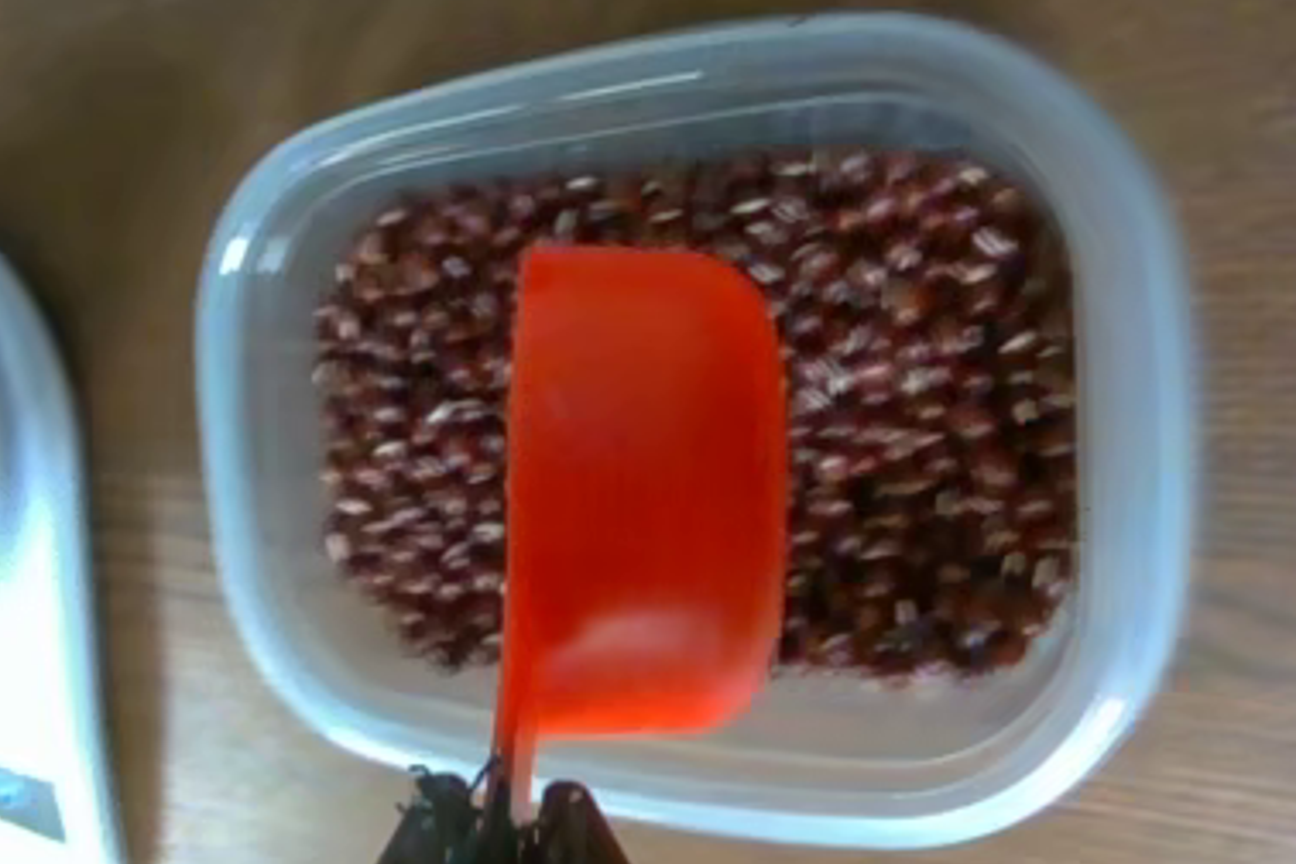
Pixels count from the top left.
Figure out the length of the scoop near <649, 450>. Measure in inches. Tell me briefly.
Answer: The length of the scoop near <649, 450> is about 2.2 inches.
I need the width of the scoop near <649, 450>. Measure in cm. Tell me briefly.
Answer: The true width of the scoop near <649, 450> is 3.1 centimeters.
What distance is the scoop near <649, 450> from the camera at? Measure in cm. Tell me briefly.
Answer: The scoop near <649, 450> lies at roughly 12.2 centimeters from the camera.
